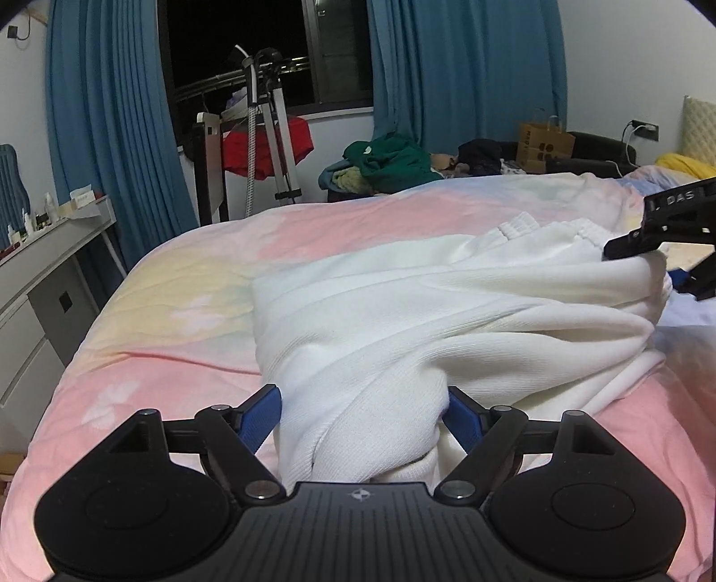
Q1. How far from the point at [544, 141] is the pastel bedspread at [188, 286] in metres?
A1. Looks like 2.00 meters.

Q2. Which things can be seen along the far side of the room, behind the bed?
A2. Curtains, a window, piled clothes, a cardboard box

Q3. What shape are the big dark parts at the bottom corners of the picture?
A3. They are rounded, almost like circles.

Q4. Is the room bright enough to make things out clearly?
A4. Yes, the room is evenly lit and most things are easy to make out.

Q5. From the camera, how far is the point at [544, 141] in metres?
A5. Depth: 1.58 meters.

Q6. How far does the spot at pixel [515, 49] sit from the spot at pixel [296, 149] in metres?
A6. 1.57 meters or so.

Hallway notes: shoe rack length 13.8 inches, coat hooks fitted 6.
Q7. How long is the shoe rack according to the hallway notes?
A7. The shoe rack is 13.8 inches long.

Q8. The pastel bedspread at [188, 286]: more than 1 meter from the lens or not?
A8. Nope.

